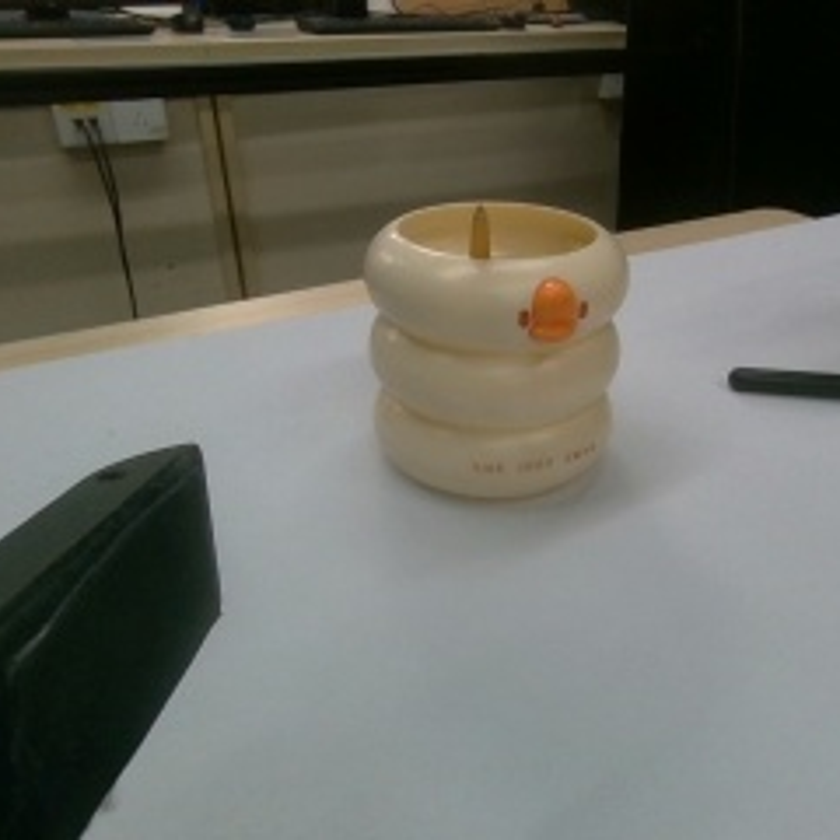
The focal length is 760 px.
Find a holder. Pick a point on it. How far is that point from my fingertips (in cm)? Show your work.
Where the fingertips would meet: pixel (567, 469), depth ≈ 11.4 cm
Holder: pixel (495, 351), depth ≈ 26.9 cm
Ahead = object depth − fingertip depth = 26.9 − 11.4 = 15.5 cm
Right of the fingertips ≈ -1.2 cm
Down from the fingertips ≈ -3.1 cm
Straight-line distance = √(ahead² + right² + down²) = √(15.5² + (-1.2)² + (-3.1)²) = 15.9 cm
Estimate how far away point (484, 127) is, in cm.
168.6
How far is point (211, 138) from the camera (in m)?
1.37
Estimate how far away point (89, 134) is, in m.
1.24
